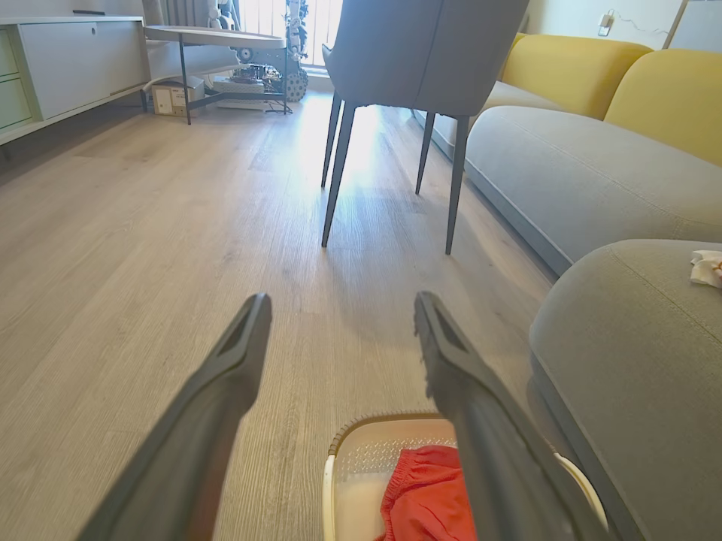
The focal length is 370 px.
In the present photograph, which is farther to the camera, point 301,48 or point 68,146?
point 301,48

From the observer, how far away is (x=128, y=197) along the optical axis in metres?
1.220

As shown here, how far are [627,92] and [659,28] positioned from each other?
1.964 feet

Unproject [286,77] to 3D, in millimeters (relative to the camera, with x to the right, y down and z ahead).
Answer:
(-514, -1334, 2459)

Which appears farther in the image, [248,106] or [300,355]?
[248,106]

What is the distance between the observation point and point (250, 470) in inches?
21.30

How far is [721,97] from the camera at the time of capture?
3.650 feet

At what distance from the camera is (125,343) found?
27.77 inches

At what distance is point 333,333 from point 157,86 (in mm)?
2070

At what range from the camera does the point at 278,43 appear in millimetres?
2055

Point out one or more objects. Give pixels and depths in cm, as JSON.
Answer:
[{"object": "basket", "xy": [341, 451], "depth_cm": 44.8}, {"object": "grey chair", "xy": [428, 45], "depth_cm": 77.9}]

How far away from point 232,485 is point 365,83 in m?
0.850

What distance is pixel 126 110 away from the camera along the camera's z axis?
7.179 ft

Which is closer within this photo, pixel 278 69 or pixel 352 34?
pixel 352 34

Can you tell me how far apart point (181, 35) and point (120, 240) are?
1350 mm

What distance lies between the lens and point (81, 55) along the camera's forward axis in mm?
1430

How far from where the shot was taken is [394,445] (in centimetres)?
48.7

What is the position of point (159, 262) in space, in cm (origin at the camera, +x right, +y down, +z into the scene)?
(-52.2, -2.0, 93.2)
